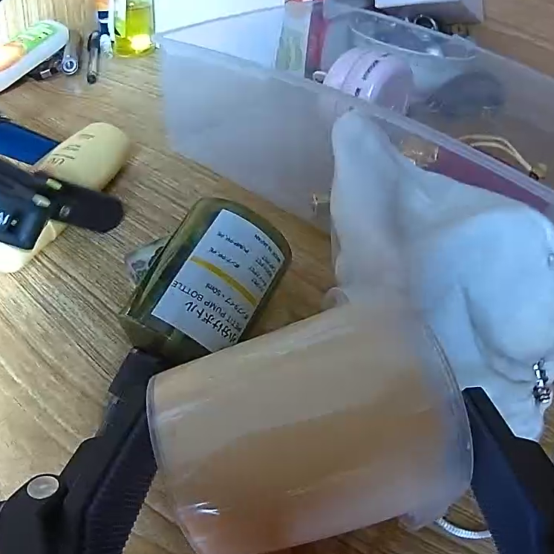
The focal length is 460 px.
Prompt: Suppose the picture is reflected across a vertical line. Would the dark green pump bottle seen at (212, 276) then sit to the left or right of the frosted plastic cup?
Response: right

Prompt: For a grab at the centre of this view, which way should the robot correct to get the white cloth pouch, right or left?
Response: right

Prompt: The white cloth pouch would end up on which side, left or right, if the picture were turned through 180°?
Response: left

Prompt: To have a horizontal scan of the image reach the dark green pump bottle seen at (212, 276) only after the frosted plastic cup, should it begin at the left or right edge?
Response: right

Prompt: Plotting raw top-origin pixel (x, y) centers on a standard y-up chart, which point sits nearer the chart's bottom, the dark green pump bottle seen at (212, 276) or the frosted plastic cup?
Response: the dark green pump bottle

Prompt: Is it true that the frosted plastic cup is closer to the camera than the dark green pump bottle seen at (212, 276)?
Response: yes

